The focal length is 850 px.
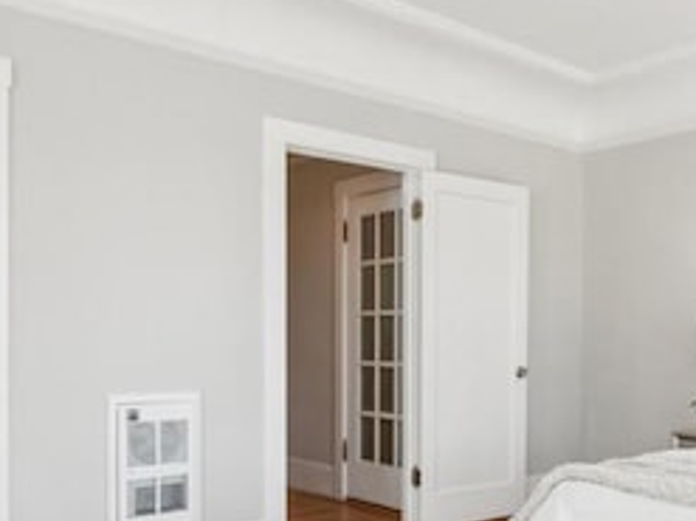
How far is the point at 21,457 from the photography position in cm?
367

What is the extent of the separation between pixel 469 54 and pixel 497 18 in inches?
20.3

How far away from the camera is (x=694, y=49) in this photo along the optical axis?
184 inches

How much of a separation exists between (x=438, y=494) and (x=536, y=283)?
5.25 feet

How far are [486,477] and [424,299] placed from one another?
1.18m

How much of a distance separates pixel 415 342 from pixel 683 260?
177 cm

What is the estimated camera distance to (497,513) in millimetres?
5087

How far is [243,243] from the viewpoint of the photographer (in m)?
4.29

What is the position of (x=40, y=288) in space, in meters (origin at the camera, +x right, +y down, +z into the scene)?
(-1.23, 0.14, 3.78)

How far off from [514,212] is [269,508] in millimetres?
2337

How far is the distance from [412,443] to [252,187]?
5.58 feet

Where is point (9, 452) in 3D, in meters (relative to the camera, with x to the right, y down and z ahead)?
(-1.33, 0.79, 3.63)

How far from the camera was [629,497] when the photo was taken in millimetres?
2776

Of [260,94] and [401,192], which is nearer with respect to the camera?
[260,94]

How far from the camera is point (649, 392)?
522 cm

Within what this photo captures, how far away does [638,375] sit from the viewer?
5.30m

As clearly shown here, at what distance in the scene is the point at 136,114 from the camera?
4.07 metres

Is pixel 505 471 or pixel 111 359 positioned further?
pixel 505 471

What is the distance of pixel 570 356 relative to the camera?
18.7 ft

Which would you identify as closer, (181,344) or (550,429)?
(181,344)

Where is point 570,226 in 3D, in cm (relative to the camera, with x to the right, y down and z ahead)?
(155, -23, 576)
